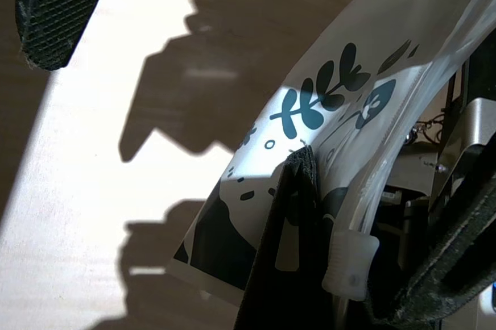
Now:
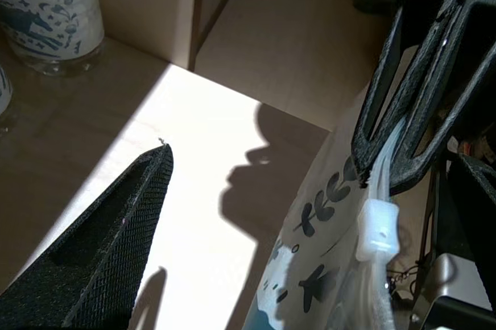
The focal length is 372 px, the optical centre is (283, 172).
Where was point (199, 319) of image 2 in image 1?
hidden
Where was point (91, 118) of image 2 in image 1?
out of view
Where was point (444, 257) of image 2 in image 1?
[477, 102]
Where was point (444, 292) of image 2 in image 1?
[475, 140]
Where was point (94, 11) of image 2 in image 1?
out of view
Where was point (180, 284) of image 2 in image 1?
[198, 179]
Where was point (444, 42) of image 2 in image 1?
out of view
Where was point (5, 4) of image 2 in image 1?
out of view
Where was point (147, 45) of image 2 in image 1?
out of view
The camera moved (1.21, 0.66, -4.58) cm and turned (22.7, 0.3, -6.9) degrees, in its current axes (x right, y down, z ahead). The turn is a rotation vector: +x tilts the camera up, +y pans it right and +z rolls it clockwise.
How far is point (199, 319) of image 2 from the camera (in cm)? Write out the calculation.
In image 1: hidden, so can't triangulate
Depth ≈ 24.2 cm
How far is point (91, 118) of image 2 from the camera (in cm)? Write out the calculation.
In image 1: out of view, so can't triangulate
Depth ≈ 29.0 cm
